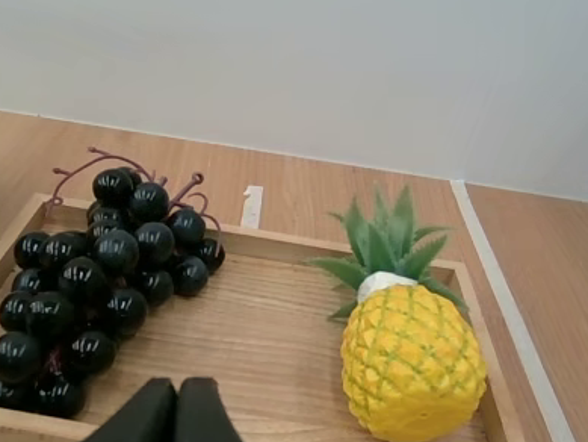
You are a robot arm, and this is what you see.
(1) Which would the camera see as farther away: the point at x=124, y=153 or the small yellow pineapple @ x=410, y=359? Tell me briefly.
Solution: The point at x=124, y=153 is the farther one.
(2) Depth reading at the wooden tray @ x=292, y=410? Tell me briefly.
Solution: 0.263 metres, roughly.
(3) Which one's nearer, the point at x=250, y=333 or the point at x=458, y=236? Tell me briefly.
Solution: The nearer one is the point at x=250, y=333.
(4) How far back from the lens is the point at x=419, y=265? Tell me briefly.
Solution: That's 0.287 metres.
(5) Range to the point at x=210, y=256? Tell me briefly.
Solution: It's 0.321 metres away.
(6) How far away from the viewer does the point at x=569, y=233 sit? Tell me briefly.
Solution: The depth is 0.459 metres.
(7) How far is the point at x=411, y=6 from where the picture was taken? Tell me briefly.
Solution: It's roughly 0.426 metres from the lens.
